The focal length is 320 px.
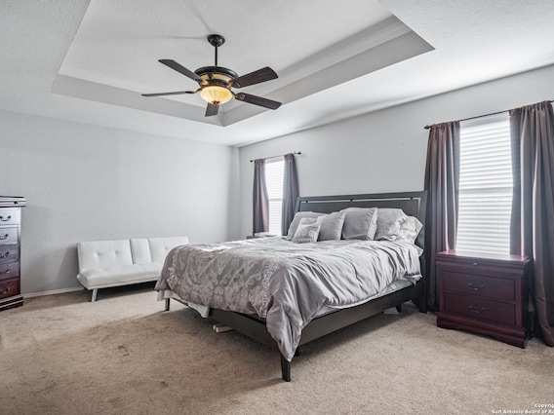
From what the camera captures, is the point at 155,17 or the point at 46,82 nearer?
the point at 155,17

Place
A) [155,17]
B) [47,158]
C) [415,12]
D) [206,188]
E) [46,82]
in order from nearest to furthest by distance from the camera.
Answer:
[415,12], [155,17], [46,82], [47,158], [206,188]

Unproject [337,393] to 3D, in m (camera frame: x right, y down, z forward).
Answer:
(0.38, 1.18, 2.07)

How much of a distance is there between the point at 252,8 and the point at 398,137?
8.22 ft

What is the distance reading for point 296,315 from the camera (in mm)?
2260

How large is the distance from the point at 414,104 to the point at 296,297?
122 inches

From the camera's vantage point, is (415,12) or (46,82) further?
(46,82)

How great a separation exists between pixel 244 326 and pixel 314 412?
91cm

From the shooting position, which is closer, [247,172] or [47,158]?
[47,158]

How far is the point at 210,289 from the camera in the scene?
294cm

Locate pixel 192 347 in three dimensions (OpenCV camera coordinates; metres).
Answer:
(-0.73, 1.20, 2.75)

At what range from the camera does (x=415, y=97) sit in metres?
4.02

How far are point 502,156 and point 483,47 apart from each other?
119 cm

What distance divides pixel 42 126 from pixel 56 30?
2.64 m

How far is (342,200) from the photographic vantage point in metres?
4.82

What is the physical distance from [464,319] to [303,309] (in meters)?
1.78

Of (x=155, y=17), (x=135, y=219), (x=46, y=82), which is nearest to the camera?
(x=155, y=17)

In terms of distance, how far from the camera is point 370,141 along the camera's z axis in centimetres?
459

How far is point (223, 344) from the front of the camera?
9.20 ft

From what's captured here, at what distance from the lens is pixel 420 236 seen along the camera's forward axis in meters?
3.90

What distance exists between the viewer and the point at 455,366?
244cm

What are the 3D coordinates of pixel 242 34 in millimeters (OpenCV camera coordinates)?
(-338, -1672, 3118)

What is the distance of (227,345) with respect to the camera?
110 inches
